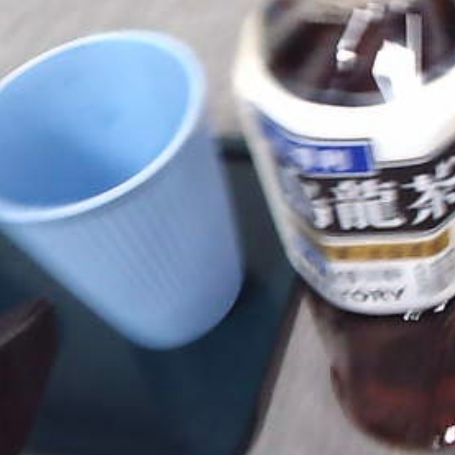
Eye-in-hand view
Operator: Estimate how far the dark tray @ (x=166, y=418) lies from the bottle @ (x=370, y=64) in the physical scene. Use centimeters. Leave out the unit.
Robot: 18.8
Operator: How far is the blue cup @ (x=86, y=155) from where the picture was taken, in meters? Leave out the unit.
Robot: 0.294
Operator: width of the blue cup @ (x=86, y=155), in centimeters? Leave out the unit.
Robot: 11.2
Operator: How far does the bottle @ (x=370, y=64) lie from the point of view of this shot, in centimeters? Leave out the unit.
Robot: 15.0
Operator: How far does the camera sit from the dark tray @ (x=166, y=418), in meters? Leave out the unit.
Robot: 0.278
